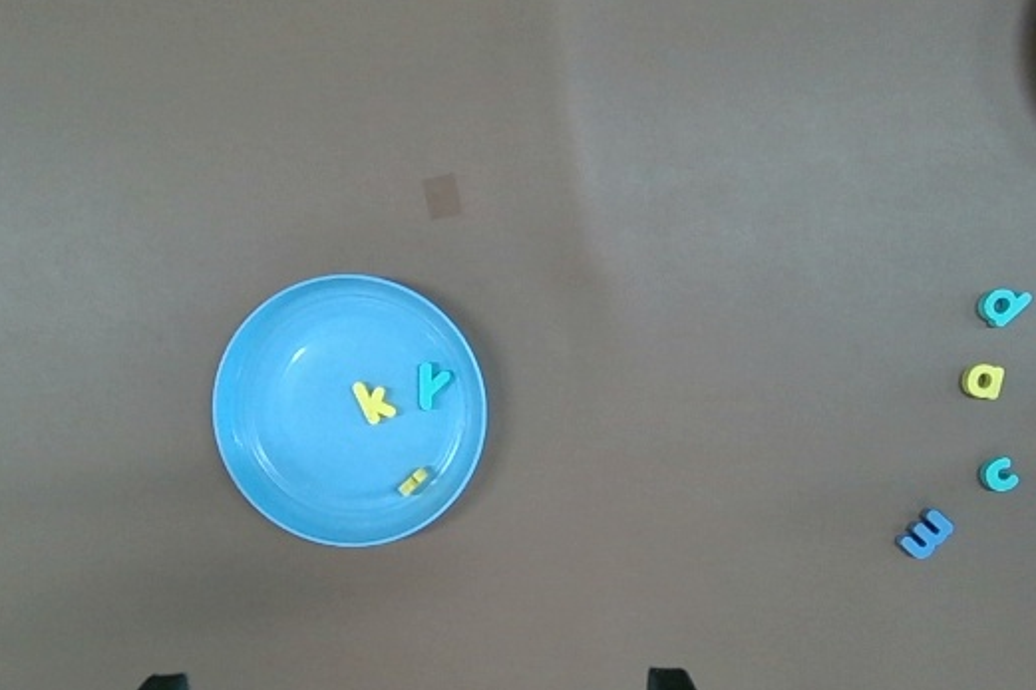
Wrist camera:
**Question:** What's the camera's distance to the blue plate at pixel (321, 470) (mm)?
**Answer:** Roughly 576 mm.

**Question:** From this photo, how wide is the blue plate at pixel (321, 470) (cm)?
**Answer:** That'd be about 19.7 cm.

